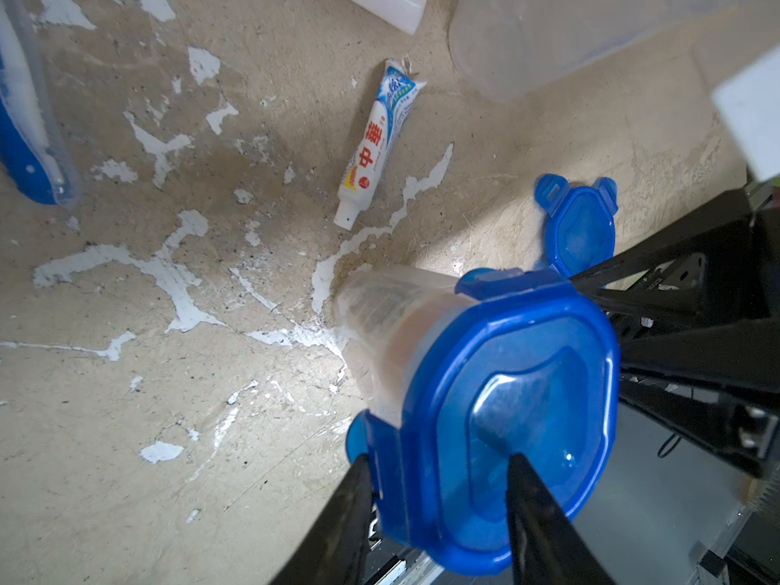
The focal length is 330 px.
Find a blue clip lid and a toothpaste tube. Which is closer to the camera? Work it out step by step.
Blue clip lid: pixel (515, 380), depth: about 9.3 cm
Toothpaste tube: pixel (398, 90), depth: about 19.5 cm
Depths: 9.3 < 19.5
Closer to the camera: blue clip lid
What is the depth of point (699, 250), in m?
0.136
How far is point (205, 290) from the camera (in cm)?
17.8
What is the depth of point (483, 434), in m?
0.091
